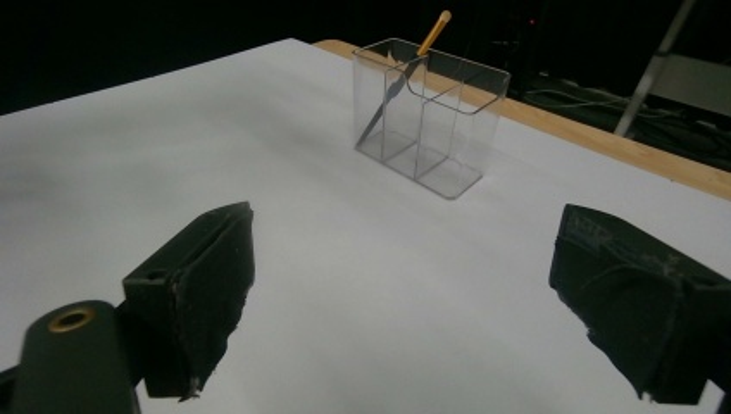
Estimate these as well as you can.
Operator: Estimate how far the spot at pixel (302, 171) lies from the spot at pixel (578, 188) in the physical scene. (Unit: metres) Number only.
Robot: 0.265
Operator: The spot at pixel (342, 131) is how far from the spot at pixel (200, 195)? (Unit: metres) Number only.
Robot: 0.168
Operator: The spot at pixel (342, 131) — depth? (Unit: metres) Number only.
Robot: 0.424
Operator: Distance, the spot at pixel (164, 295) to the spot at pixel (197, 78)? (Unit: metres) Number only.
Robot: 0.539
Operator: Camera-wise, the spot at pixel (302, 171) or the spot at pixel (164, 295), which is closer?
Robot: spot at pixel (164, 295)
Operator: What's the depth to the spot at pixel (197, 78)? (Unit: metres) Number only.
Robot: 0.523
